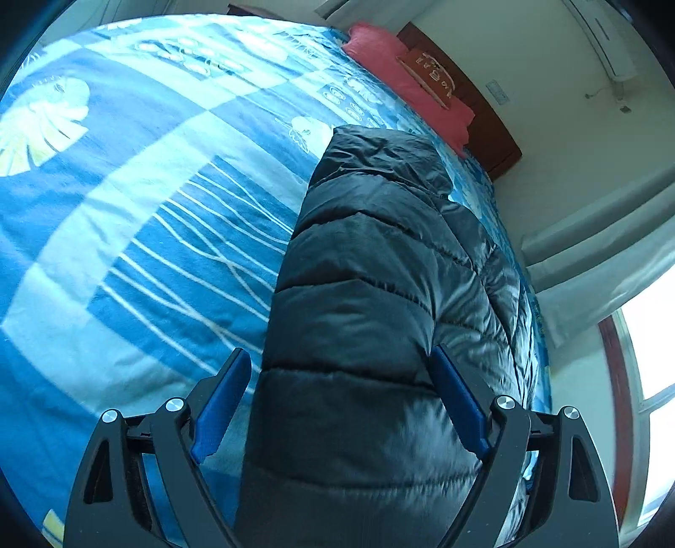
distance from point (429, 452) to the red pillow seen at (404, 80) ... 1318 millimetres.
the black quilted puffer jacket seen at (371, 295) z-depth ... 107 millimetres.
point (259, 303) distance from lens ... 151 millimetres.
real distance the blue patterned bedsheet seen at (126, 252) to point (270, 280) ... 93 millimetres.
the dark wooden headboard seen at (484, 118) depth value ... 1226 millimetres.
